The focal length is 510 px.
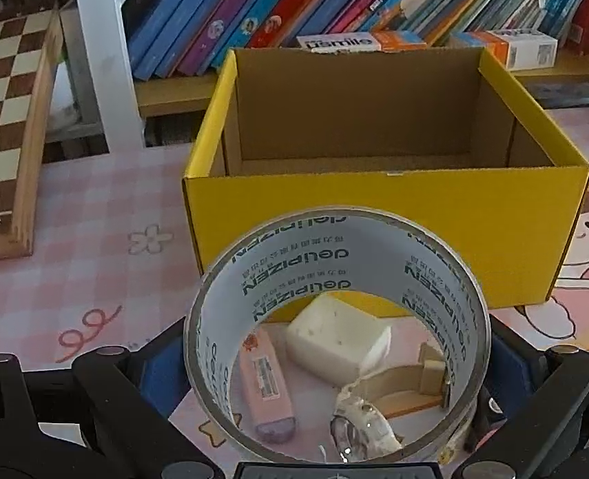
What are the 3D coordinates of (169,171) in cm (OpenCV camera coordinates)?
(-12.4, -6.5, 49.2)

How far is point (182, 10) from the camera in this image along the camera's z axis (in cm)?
52.9

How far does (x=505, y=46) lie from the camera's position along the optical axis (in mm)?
551

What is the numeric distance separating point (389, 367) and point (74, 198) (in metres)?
0.34

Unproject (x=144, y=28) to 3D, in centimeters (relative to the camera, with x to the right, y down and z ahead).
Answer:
(-17.6, -23.6, 53.5)

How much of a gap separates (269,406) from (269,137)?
0.27 metres

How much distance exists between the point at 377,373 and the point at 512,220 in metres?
0.12

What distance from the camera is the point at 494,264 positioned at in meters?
0.31

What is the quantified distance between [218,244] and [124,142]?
0.29m

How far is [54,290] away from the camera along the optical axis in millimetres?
370

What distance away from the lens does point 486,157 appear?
433 millimetres

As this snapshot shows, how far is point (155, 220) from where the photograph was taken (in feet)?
1.43

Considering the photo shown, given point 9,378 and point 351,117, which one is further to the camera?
point 351,117

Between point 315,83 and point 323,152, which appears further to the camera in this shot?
point 323,152

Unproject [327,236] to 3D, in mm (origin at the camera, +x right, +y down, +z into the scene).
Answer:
(10, -1, 156)

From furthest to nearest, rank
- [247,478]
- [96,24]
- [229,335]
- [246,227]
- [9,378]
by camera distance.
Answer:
[96,24], [246,227], [229,335], [9,378], [247,478]

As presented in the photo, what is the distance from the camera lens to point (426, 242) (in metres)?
0.14

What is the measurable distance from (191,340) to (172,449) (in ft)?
0.19

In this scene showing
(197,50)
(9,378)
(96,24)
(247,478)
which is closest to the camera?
(247,478)

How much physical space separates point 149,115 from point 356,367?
378 mm

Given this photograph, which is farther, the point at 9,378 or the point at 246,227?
the point at 246,227

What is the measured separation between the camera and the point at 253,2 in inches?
21.06

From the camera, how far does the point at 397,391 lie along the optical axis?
0.29 m
